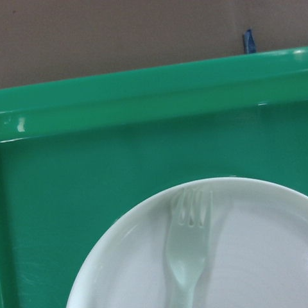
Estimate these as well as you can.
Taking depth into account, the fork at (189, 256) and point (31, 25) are 0.181 metres apart.
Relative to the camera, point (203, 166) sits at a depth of 0.192 metres.
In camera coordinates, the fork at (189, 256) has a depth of 0.179 metres.
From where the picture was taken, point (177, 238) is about 0.179 metres away.
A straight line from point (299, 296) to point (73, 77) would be 0.197 metres long.
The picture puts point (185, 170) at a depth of 0.192 metres.
